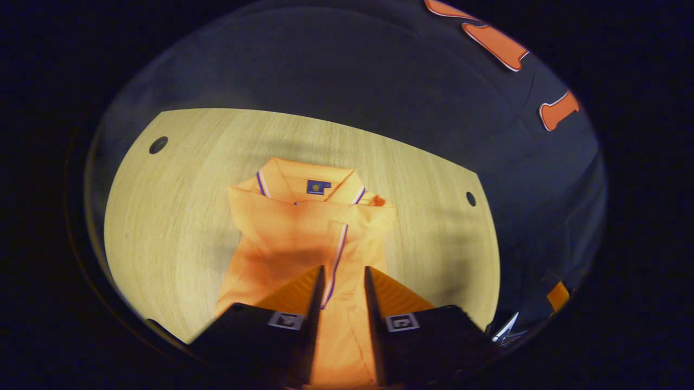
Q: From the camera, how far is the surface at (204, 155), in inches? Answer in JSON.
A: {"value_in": 10}
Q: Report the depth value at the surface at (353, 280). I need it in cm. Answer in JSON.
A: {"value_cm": 23}
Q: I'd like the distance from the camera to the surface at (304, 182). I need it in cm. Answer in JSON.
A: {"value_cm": 29}
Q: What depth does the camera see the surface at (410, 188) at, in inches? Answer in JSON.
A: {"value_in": 14}
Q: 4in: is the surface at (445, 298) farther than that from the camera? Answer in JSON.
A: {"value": true}
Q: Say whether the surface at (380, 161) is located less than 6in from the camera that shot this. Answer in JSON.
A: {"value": false}
